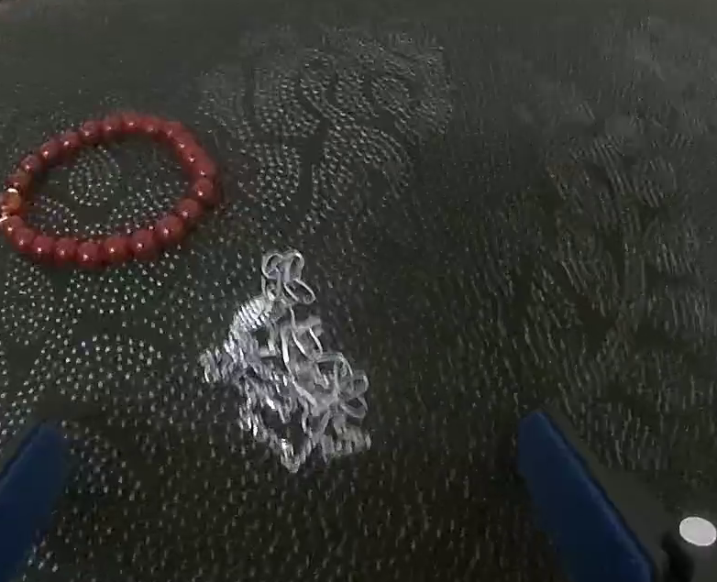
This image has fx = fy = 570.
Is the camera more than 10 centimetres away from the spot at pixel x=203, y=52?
Yes.
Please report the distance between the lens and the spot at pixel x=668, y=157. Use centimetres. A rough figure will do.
About 17 centimetres.
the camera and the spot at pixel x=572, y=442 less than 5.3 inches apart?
Yes.
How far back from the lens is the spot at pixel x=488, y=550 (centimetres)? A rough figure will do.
About 10 centimetres.
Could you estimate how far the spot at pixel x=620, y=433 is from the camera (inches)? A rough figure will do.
About 5 inches.
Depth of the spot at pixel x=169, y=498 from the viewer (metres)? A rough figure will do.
About 0.11 metres.
